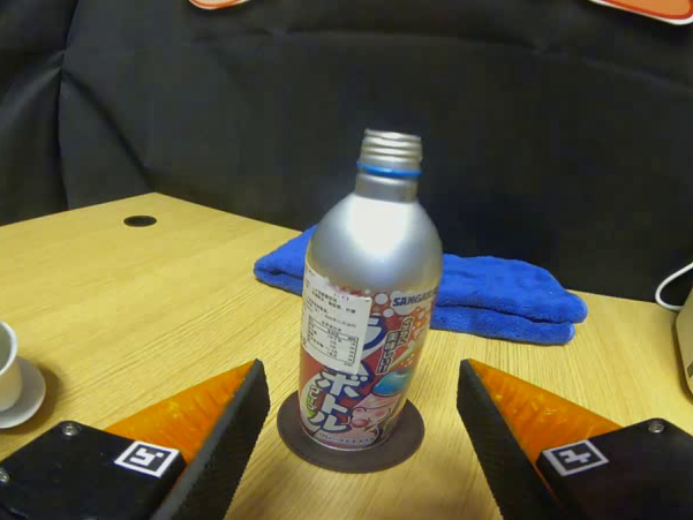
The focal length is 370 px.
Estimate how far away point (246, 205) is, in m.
0.53
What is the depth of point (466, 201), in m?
0.41
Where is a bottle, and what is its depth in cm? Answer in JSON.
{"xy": [374, 256], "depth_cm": 12.4}
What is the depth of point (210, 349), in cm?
23.2
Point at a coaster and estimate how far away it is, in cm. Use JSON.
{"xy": [363, 460], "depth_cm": 15.5}
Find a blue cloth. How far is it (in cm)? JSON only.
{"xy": [502, 299], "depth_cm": 31.0}
